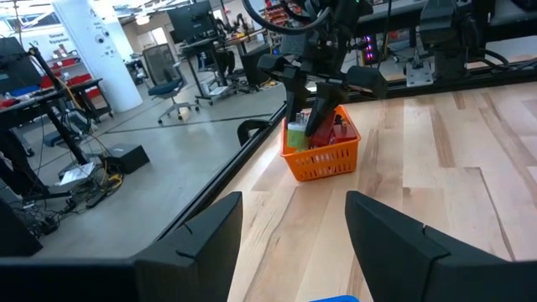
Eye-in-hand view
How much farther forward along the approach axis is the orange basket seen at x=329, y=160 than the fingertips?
26.4 centimetres.
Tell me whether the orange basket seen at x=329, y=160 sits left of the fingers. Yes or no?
No.
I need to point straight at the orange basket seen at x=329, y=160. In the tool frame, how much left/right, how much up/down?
Right 7.2 centimetres; down 8.6 centimetres.
